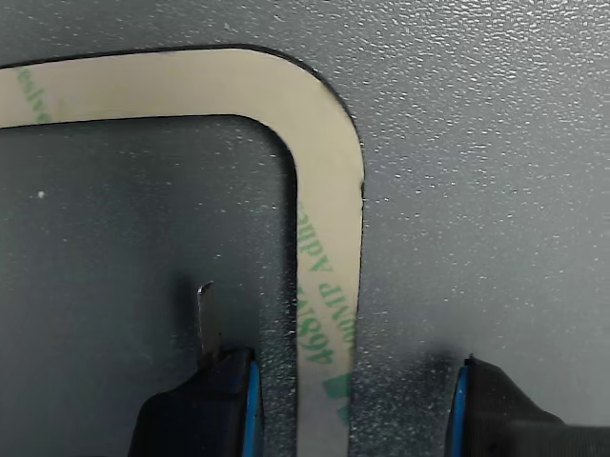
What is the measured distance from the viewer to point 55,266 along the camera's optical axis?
0.398 ft

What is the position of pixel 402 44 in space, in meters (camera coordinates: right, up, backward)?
(0.014, 0.033, -0.102)

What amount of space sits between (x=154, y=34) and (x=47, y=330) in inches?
2.65

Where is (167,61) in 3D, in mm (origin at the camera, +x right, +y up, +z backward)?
(-25, 30, -103)

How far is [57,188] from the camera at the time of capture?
11.4cm

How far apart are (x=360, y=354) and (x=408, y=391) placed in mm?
14

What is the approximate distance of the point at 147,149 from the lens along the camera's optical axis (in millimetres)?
111

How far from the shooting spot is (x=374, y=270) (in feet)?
0.397

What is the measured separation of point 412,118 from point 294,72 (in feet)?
0.068

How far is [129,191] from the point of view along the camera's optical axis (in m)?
0.115

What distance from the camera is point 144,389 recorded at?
5.31 inches

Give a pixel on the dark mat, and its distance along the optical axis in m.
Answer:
[477,189], 0.113 m

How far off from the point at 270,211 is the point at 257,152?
0.037 ft

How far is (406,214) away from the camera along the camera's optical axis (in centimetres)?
11.5

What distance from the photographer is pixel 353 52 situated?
103 millimetres
